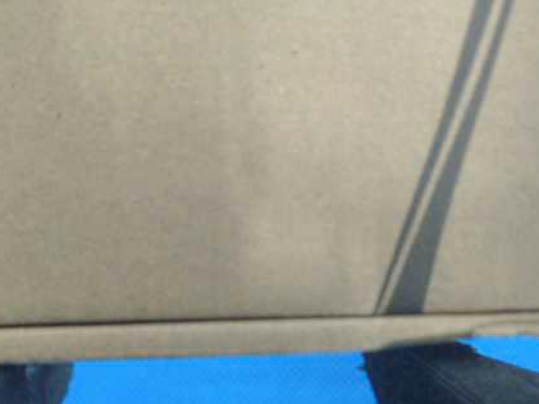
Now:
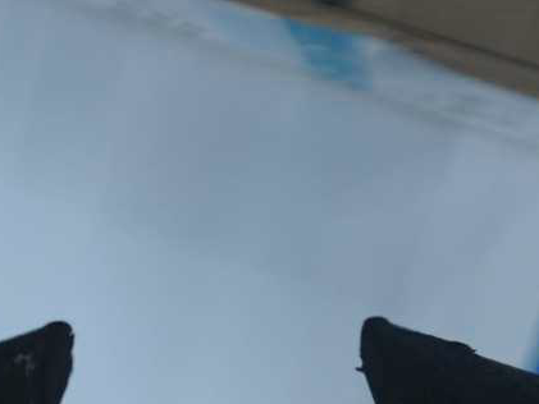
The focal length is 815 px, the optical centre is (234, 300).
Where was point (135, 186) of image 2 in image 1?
out of view
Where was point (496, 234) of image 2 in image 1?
out of view
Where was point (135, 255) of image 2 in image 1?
out of view
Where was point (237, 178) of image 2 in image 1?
out of view
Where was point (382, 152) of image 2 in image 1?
out of view
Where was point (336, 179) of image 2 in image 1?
out of view
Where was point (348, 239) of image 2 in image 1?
out of view
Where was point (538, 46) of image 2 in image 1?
out of view
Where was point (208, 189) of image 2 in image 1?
out of view
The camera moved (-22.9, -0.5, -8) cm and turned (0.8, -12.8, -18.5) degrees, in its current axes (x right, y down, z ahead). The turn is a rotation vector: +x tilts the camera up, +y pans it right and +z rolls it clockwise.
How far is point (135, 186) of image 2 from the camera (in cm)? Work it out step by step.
Match in image 1: out of view, so can't triangulate
Depth ≈ 32.2 cm
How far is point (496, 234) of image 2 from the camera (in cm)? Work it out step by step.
Match in image 1: out of view, so can't triangulate
Depth ≈ 30.2 cm
